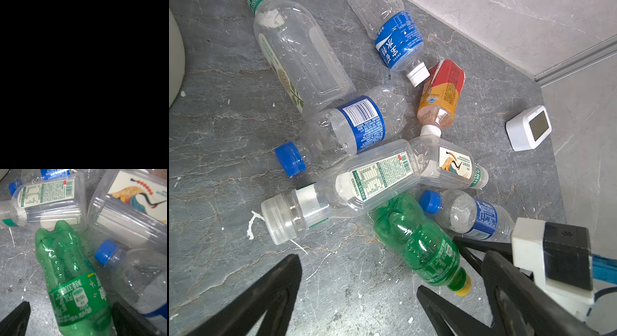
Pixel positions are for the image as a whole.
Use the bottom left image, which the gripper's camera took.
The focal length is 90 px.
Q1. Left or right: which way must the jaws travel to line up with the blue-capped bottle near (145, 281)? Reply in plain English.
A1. The side of the gripper that the blue-capped bottle near (145, 281) is on is the right.

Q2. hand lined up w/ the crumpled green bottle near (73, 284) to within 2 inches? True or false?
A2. true

